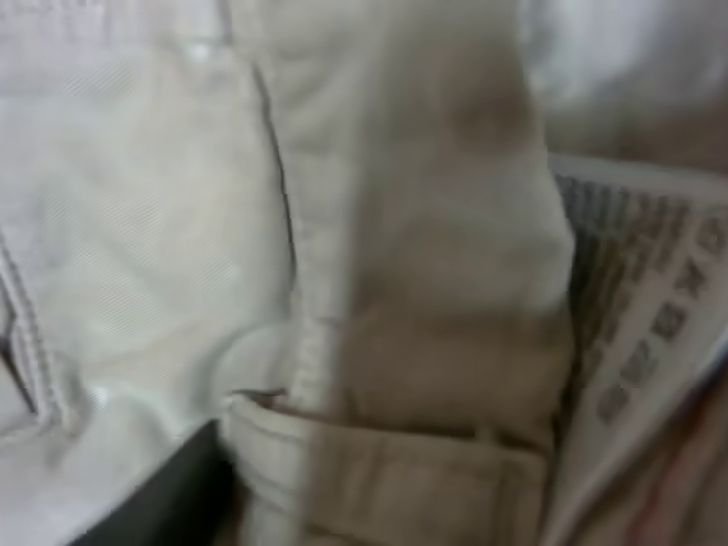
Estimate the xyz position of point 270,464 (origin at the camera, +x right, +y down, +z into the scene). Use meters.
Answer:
(-0.012, 0.025, 0.064)

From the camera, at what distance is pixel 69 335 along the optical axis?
0.354 ft

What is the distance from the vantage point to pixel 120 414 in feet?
0.359

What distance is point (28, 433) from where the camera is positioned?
0.118 metres

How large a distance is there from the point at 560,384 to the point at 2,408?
131 millimetres

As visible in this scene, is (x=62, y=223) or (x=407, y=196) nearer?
(x=407, y=196)

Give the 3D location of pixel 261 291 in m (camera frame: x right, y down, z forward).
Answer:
(-0.020, 0.004, 0.094)

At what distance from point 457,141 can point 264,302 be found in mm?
47

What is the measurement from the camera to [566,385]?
6.5cm

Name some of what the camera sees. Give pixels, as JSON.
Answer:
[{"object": "white printed label", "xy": [648, 302]}]

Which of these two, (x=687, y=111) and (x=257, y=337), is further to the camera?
(x=257, y=337)

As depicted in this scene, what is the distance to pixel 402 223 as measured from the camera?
0.069 m

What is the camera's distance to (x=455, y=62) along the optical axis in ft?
0.225

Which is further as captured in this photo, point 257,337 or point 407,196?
point 257,337

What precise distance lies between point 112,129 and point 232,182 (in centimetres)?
2.7

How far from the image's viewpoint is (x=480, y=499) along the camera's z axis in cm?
6.8

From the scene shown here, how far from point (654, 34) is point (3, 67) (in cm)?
12.0

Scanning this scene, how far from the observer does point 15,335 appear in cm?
11.2
